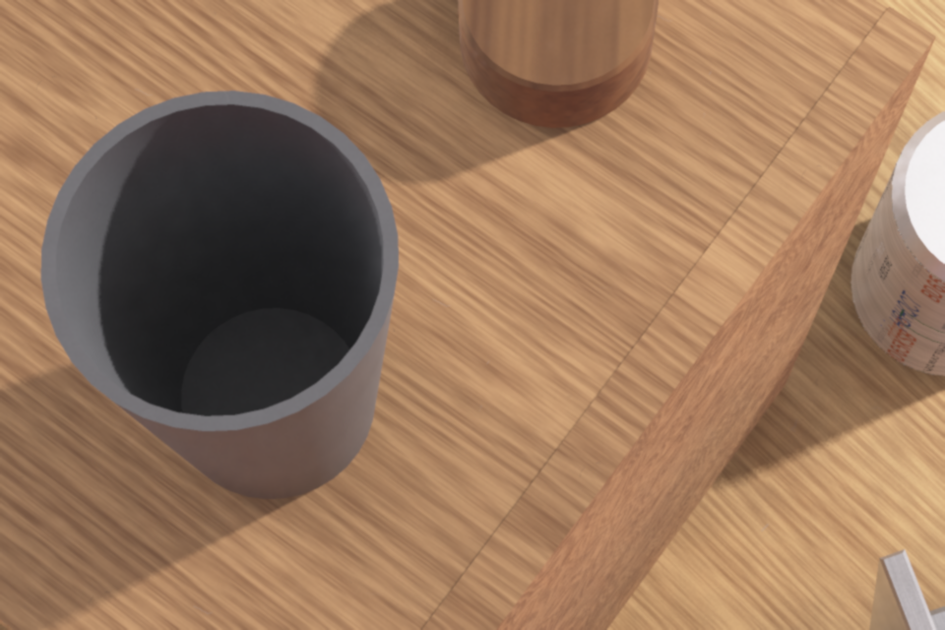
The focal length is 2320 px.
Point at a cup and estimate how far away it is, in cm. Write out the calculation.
Pixel: (228, 285)
Opposite edges: (86, 153), (377, 387)
Apparent size = √((377 − 86)² + (387 − 153)²) = 373 px
Real size ≈ 8.2 cm
Depth = focal length × real size / apparent size = 2320 × 8.2 / 373 = 51.0 cm
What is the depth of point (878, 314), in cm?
88.6
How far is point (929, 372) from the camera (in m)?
0.904
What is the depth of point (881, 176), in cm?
93.5
